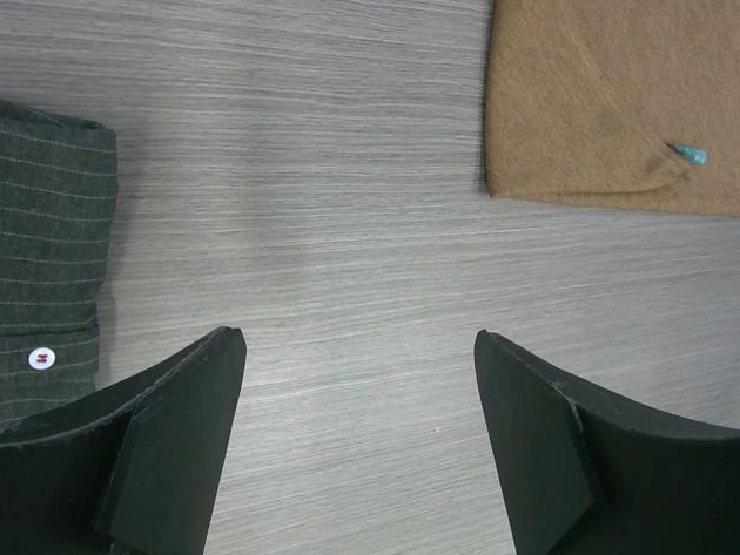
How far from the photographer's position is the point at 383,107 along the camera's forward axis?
1.046 ft

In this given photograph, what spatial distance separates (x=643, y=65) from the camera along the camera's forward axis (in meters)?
0.390

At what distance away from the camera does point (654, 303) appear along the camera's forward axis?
43.6 centimetres

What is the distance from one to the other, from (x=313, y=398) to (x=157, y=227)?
15.4cm

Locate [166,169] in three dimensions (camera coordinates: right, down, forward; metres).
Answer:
(-0.123, -0.065, 0.276)

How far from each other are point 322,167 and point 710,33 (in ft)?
1.247

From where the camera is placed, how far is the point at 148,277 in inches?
11.04

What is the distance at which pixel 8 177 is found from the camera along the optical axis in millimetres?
209

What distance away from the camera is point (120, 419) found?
0.075 metres

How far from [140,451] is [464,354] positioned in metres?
0.312

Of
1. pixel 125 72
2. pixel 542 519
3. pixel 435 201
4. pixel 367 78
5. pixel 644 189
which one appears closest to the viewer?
pixel 542 519

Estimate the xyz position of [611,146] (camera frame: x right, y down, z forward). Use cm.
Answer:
(20.0, -10.9, 38.1)

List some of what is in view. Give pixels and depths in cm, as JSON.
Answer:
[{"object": "napkin", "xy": [603, 103], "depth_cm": 37.6}]

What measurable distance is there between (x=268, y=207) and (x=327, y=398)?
0.141 metres

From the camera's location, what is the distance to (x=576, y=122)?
0.370 m

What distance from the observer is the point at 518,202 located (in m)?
0.368

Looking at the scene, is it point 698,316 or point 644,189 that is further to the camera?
point 698,316

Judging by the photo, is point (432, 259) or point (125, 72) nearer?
point (125, 72)
